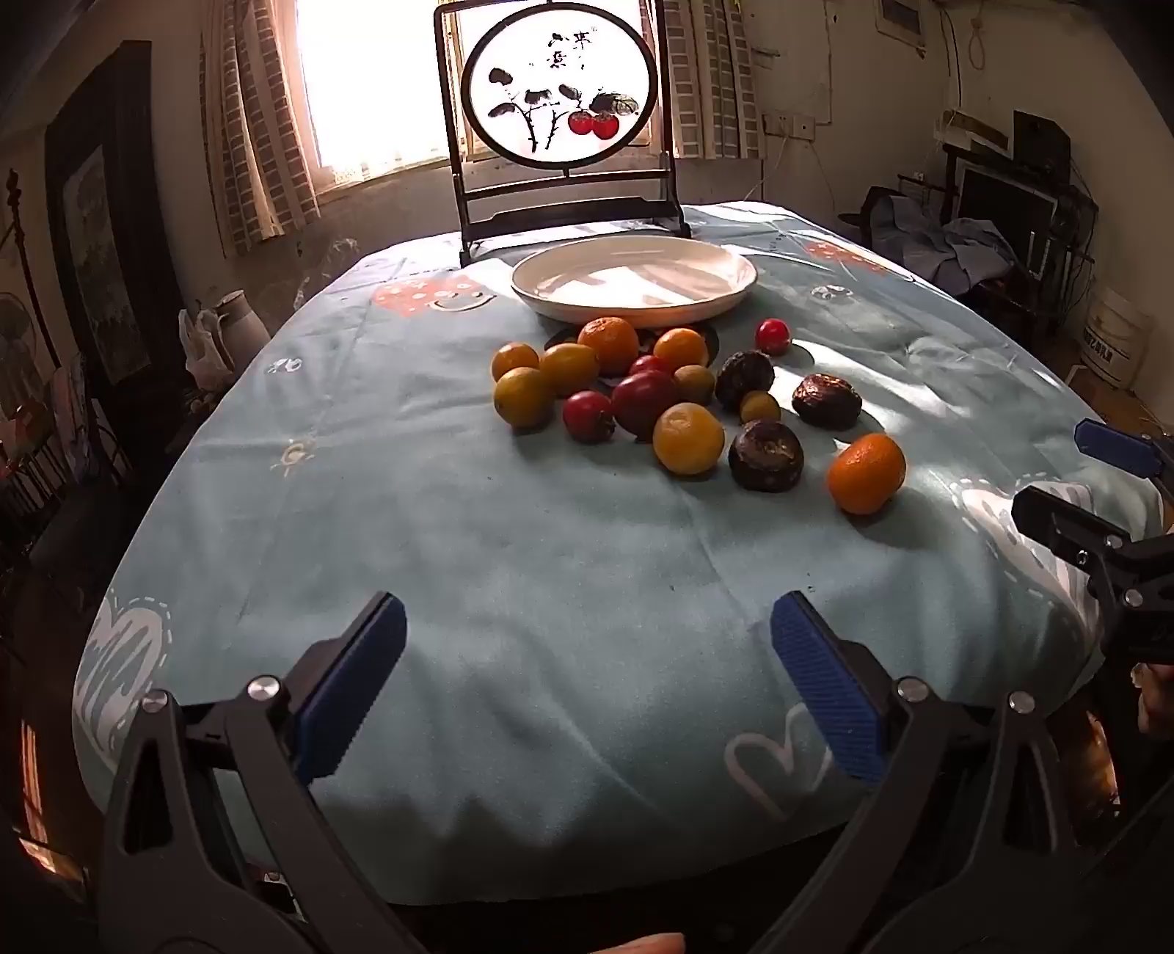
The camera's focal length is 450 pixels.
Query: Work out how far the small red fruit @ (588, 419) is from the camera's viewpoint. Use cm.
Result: 26.5 cm or so.
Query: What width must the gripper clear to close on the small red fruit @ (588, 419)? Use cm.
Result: Best guess: 2.9 cm.
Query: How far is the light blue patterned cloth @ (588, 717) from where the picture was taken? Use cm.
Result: The camera is 14.0 cm from the light blue patterned cloth @ (588, 717).
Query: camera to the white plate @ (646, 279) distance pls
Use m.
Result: Approximately 0.477 m.
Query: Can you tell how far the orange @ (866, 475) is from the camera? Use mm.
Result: Looks like 192 mm.
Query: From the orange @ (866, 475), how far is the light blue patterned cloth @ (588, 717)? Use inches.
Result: It's about 6.6 in.
